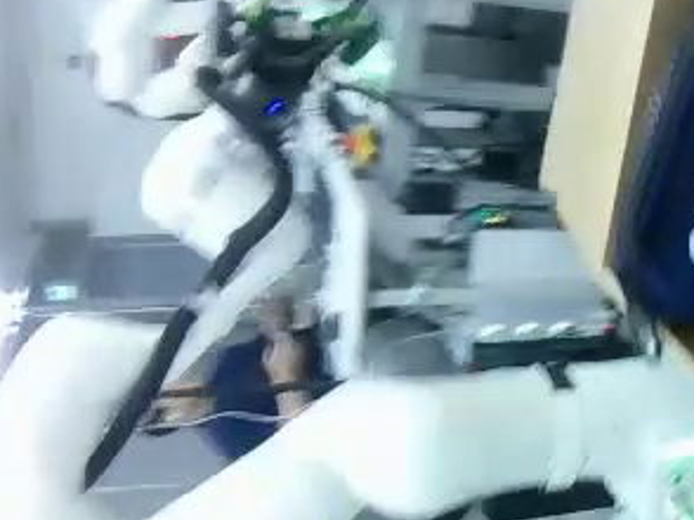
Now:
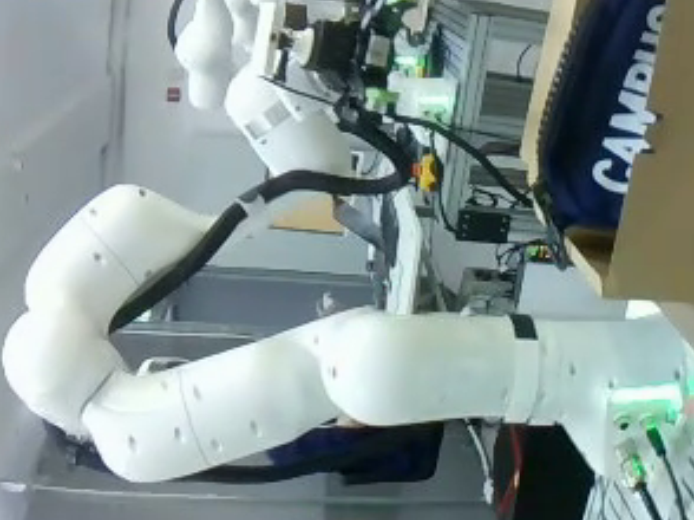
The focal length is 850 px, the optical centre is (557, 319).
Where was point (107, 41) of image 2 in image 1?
[3, 15]
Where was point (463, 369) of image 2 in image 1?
[503, 446]
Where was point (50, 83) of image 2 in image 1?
out of view
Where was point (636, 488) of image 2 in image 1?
out of view
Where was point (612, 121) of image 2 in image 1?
out of view
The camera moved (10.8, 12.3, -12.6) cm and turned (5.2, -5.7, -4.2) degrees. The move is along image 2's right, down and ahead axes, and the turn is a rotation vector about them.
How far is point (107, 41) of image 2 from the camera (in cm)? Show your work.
In image 1: (3, 15)
Lens distortion: too large to triangulate
Depth: about 459.2 cm
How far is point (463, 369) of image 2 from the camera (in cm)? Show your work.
In image 1: (503, 446)
Lens distortion: small
Corrected for the turn = (503, 446) rotated by (-5.2, 5.7, 4.2) degrees = (575, 525)
Disparity in y = 525 - 369 = 156 px
Pixels from centre = 525 - 319 = 206 px
Depth = (focal length * move down - pixels from centre * move ahead) / disparity = (850 * 12.3 - 206 * (-12.6)) / 156 = (10455 - (-2595.6)) / 156 = 13050.6 / 156 = 83.7 cm
